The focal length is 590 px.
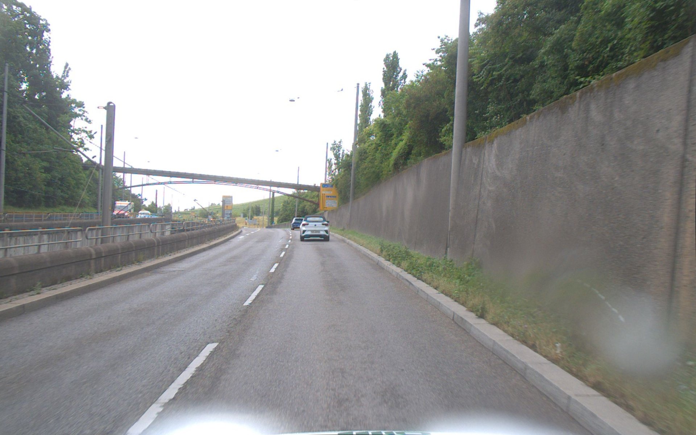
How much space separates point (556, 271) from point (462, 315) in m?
1.63

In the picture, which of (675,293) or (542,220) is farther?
(542,220)

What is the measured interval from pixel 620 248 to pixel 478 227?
6.46 metres

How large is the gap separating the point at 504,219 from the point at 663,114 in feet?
17.3

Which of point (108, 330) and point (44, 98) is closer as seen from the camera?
point (108, 330)

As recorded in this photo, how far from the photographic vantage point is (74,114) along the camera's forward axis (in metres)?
76.9

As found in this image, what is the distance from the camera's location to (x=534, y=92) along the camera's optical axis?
1441 cm

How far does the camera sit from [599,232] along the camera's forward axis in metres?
7.67

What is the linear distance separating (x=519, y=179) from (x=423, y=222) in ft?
30.3

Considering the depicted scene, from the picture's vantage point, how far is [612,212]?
7381 millimetres

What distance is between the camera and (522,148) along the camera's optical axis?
11.0m

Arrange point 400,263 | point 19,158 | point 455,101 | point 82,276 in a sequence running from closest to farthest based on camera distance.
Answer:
point 82,276, point 400,263, point 455,101, point 19,158

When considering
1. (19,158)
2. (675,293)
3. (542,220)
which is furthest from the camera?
(19,158)

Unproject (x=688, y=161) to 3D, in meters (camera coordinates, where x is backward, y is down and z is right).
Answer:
(-5.95, -0.51, 3.41)

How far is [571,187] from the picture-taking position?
871 centimetres

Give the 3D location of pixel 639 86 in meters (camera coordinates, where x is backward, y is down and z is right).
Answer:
(-7.12, -1.48, 3.48)

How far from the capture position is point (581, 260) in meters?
8.09

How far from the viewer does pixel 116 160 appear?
621 inches

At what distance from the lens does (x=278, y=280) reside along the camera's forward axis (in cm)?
1411

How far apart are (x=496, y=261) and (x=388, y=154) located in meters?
29.1

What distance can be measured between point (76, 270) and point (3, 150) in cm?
4181

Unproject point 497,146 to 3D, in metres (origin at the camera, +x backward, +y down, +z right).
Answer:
(-12.80, -1.39, 3.14)

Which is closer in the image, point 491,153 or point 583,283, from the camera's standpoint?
point 583,283
